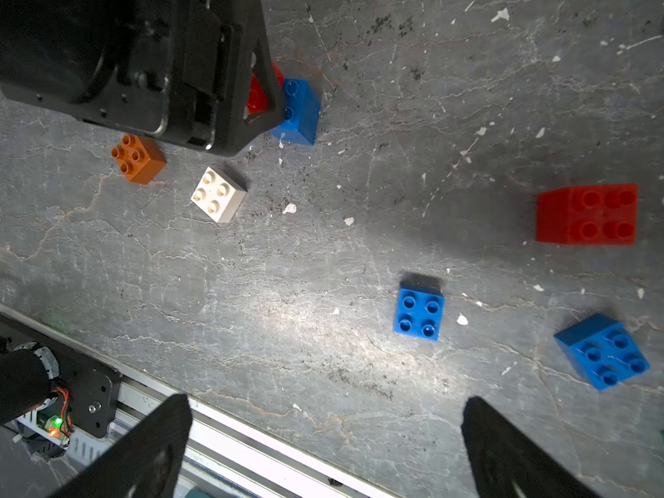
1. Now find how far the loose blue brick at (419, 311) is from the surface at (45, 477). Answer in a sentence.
A string stretched from the surface at (45, 477) to the loose blue brick at (419, 311) would measure 46 centimeters.
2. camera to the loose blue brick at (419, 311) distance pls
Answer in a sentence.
From the lens, the loose blue brick at (419, 311) is about 20 centimeters away.
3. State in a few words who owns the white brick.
Can't tell from the photo.
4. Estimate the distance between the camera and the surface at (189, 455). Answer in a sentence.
From the viewpoint of this photo, the surface at (189, 455) is 28 centimeters away.
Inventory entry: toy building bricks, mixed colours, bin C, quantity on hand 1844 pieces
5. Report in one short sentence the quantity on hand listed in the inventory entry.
The quantity on hand is 1844 pieces.
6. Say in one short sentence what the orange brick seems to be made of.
It seems to be made of plastic.
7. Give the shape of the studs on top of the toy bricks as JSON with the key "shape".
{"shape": "round"}
